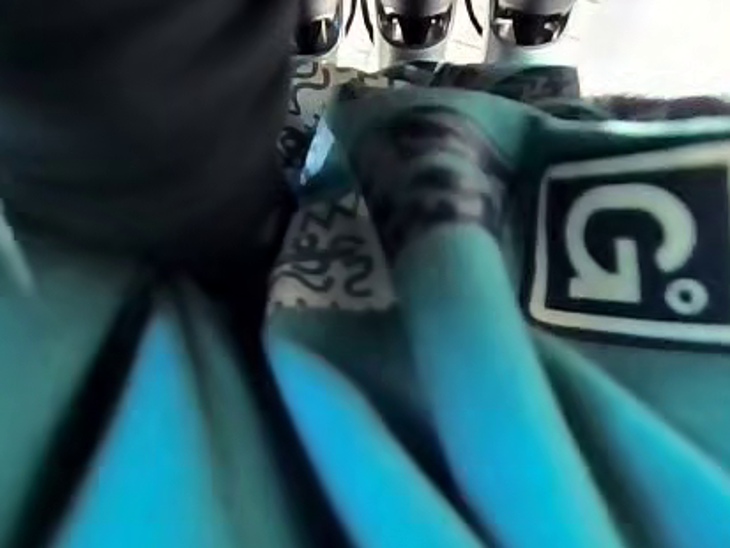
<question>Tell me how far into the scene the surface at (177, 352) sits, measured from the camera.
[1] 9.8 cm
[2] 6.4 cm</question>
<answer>2</answer>
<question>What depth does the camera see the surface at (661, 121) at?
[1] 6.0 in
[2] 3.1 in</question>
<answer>2</answer>
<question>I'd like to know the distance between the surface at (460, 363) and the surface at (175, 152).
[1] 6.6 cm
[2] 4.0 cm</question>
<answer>2</answer>
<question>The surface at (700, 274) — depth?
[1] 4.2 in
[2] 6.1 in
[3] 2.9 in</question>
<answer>3</answer>
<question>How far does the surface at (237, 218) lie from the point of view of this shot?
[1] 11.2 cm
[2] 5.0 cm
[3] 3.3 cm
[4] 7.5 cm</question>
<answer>4</answer>
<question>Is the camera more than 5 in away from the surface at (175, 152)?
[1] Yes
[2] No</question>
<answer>2</answer>
